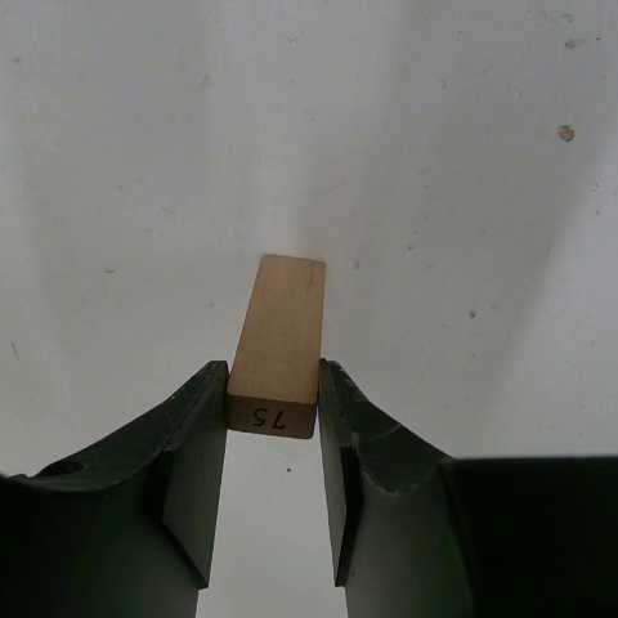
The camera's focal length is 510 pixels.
In camera coordinates, the lettered block has a depth of 14.1 cm.
Side to side, the width of the lettered block is about 2.4 cm.
